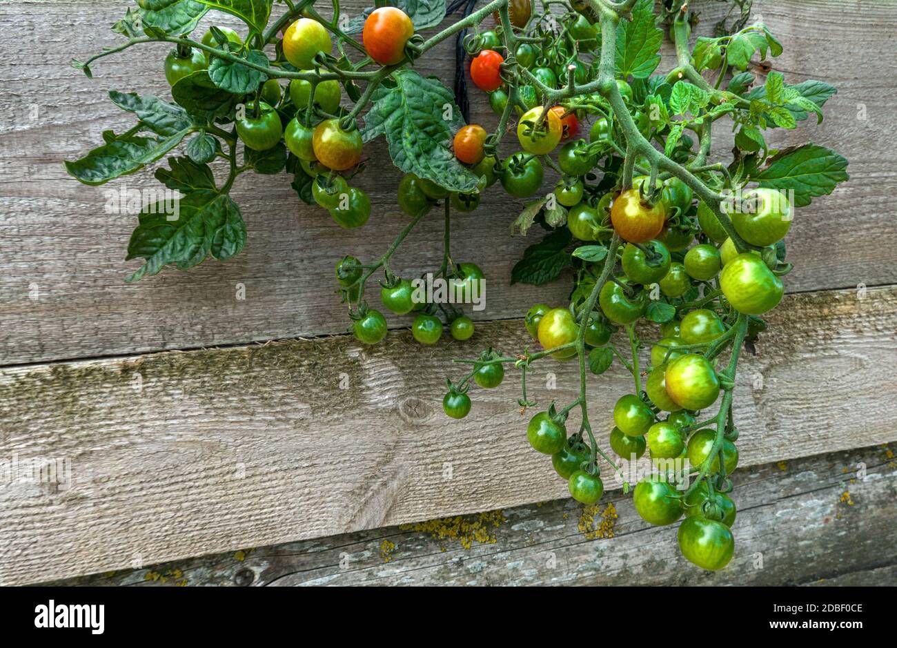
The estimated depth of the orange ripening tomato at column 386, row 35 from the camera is 0.379 m.
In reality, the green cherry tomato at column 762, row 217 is 0.026 m wide.
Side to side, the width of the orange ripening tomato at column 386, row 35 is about 0.022 m.
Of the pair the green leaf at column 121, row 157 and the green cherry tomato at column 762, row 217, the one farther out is the green leaf.
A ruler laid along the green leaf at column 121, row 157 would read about 0.068 m.
